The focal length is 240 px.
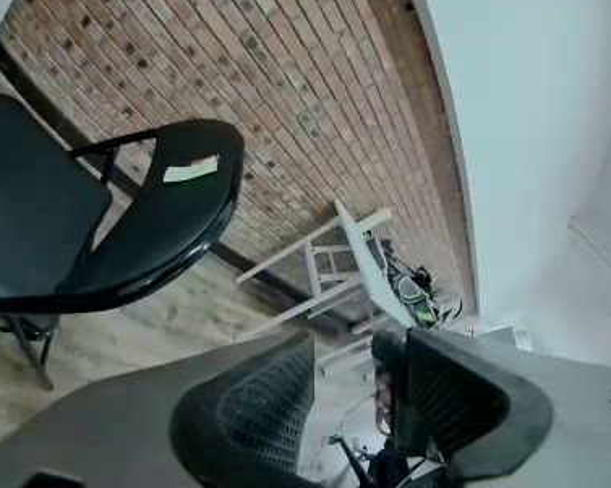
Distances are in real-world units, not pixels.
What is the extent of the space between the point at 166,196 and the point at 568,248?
143.87 inches

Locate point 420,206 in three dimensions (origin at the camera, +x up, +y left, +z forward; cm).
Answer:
(21.5, -68.2, 134.4)

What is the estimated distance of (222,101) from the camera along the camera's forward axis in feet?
2.609

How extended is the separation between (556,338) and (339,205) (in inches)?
154.91

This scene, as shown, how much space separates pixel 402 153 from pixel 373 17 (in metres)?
0.619

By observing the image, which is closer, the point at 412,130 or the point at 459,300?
the point at 412,130

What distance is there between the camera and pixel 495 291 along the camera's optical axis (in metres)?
2.438

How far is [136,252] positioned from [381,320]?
91.00 inches

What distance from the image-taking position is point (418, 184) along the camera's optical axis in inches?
47.79

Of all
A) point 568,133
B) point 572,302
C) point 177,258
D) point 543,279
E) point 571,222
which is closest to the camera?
point 177,258

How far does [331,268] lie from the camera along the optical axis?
3.849 ft

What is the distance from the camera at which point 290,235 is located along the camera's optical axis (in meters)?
1.348

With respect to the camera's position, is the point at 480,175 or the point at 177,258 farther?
the point at 480,175

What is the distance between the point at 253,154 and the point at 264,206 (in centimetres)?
27.4

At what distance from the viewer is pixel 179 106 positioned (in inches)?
30.83

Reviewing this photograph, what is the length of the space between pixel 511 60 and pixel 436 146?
21.06 inches

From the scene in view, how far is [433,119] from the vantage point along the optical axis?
3.063 feet

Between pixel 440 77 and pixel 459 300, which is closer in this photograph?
pixel 440 77

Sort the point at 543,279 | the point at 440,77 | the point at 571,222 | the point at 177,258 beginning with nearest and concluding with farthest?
the point at 177,258 → the point at 440,77 → the point at 571,222 → the point at 543,279

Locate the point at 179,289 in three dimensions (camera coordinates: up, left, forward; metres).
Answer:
(-0.202, 0.549, 1.051)

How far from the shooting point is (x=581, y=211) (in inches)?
62.92

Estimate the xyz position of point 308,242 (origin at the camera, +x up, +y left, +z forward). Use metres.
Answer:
(0.007, -0.014, 1.197)

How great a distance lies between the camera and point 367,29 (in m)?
0.651
